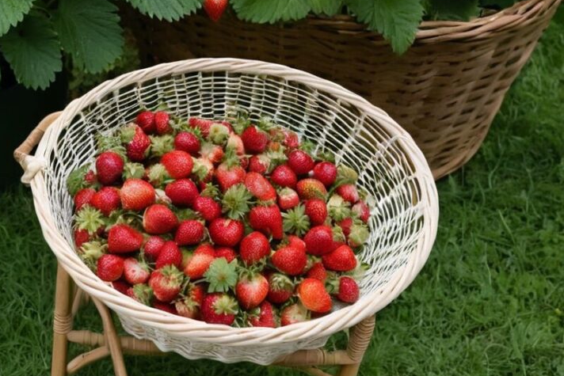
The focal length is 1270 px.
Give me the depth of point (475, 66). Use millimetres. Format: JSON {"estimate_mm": 1398}
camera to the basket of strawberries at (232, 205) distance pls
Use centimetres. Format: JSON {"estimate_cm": 116.1}
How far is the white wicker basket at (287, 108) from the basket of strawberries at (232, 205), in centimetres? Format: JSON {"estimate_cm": 18.1}
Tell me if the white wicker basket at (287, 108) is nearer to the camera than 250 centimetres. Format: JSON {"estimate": true}
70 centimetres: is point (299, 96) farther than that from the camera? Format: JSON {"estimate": true}
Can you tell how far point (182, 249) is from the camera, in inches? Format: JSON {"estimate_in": 45.0}
